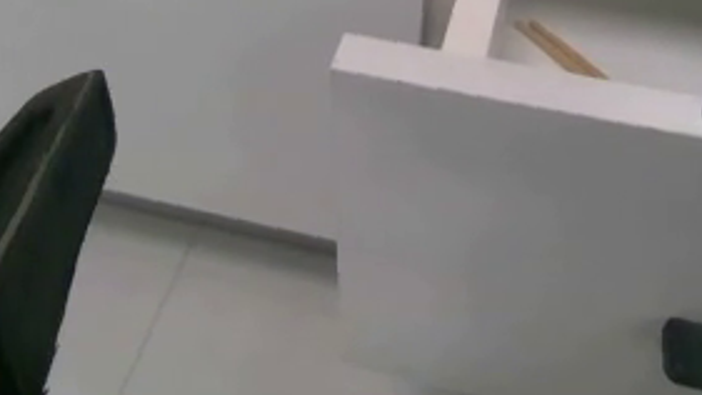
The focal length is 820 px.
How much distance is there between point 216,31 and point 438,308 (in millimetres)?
289

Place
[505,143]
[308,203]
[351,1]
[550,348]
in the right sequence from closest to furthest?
[505,143] → [550,348] → [351,1] → [308,203]

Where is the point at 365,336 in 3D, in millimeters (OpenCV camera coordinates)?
(7, 65, 387)

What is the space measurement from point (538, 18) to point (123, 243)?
51.7 centimetres

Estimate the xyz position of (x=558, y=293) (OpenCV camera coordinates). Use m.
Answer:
(0.080, 0.037, 0.316)

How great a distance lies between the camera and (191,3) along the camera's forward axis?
0.537 meters

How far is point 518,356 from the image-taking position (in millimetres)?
370

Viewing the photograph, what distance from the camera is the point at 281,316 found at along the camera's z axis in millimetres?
815

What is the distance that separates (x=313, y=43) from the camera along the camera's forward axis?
0.540 meters

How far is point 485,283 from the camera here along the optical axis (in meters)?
0.321

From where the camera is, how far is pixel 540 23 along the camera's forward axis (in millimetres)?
516

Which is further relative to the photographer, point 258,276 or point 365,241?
point 258,276

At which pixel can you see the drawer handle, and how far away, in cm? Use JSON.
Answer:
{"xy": [695, 356], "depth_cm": 30.8}

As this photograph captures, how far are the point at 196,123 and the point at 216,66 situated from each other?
0.075m

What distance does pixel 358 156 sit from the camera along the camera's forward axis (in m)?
0.269

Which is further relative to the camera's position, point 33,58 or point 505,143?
point 33,58

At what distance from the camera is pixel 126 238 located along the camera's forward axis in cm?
86.0

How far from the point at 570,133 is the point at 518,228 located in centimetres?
5.8
